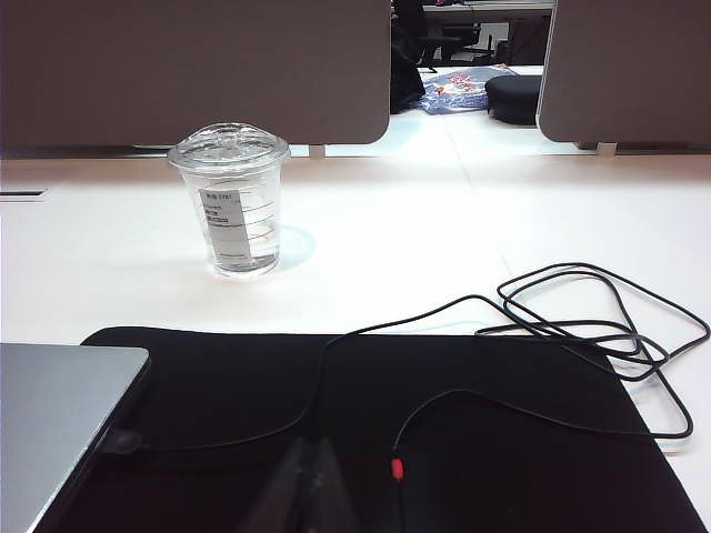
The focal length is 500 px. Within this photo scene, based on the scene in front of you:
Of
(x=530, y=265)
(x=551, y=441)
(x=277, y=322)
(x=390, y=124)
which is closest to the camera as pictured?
(x=551, y=441)

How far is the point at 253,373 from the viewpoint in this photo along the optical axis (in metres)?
0.328

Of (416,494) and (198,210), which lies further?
(198,210)

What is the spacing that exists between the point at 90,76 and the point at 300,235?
0.386 metres

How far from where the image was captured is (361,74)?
649 mm

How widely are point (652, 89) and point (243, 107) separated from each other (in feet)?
1.749

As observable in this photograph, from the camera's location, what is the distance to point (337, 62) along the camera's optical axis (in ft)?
2.105

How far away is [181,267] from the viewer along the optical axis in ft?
1.516

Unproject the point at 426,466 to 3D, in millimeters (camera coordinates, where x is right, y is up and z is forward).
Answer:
(33, -105, 264)

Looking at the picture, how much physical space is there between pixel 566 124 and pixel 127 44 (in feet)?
1.901

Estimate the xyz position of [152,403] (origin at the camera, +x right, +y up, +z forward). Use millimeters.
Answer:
(-126, -84, 306)

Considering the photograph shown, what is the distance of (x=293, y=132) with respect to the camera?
69.3cm

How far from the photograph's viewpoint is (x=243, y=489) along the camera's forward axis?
0.836 ft

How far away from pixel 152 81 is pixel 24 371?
1.541ft

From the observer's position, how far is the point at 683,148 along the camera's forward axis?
0.725 meters

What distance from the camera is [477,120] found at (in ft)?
2.963

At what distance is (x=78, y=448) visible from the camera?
25.7 cm

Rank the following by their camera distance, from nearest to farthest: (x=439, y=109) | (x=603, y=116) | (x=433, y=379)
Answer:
(x=433, y=379) < (x=603, y=116) < (x=439, y=109)

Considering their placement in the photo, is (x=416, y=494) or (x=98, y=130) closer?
(x=416, y=494)

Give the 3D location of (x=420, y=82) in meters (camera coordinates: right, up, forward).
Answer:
(0.112, 0.349, 0.970)

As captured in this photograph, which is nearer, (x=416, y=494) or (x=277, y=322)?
(x=416, y=494)

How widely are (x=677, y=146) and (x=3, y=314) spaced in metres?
0.824

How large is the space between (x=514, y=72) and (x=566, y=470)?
3.030 ft
